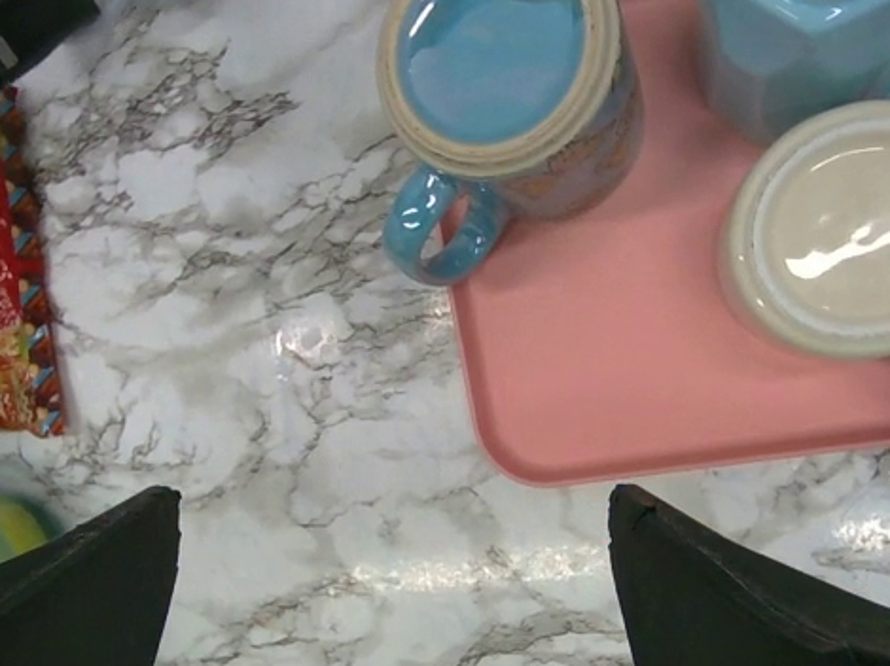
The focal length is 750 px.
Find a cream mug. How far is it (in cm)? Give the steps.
Location: (862, 233)
Edge pixels: (861, 356), (876, 101)
Apparent span = √((876 - 861)² + (356 - 101)²) = 255 px
Actual span ≈ 8.0 cm
Depth = focal length × actual span / apparent span = 750 × 8.0 / 255 = 23.5 cm
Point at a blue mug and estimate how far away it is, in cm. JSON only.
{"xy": [502, 63], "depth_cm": 24.1}
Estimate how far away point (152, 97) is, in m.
0.430
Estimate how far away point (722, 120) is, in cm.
32.1
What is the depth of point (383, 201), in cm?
38.7
